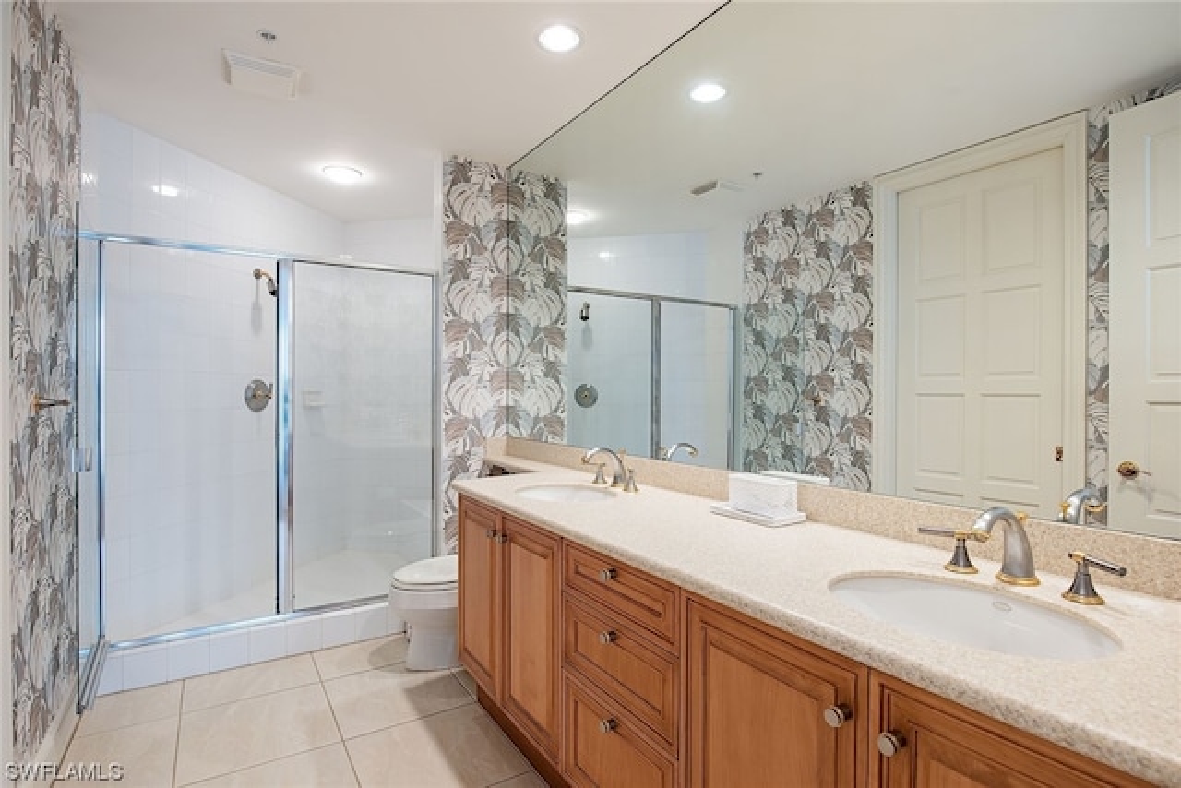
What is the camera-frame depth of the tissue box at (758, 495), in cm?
160.6
